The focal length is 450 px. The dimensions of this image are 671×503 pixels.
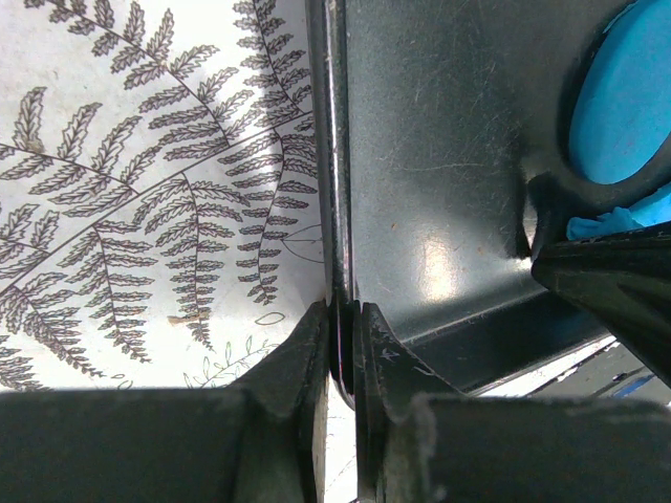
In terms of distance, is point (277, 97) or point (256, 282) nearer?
point (277, 97)

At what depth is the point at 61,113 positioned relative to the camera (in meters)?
0.10

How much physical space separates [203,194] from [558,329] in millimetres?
156

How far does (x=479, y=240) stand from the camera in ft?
0.54

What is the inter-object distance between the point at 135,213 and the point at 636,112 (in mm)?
170

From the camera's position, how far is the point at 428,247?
0.16 m

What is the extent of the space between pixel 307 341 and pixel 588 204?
0.466ft

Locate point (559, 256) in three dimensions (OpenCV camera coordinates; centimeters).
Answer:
(8.3, 0.2, 16.2)

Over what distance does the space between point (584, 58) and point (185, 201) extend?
13.3 centimetres

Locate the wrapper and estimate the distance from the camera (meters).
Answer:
[640,88], 0.152 meters

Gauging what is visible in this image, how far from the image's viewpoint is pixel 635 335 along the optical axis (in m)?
0.15

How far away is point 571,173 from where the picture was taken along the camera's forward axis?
169mm

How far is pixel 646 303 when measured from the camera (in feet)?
0.46

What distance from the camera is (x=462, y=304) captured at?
0.18 metres

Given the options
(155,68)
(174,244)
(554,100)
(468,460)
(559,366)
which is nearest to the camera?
(468,460)

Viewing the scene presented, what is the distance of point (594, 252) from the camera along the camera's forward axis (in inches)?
5.98

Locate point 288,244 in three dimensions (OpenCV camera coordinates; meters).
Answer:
(-0.014, -0.002, 0.133)

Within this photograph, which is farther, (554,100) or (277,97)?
(554,100)
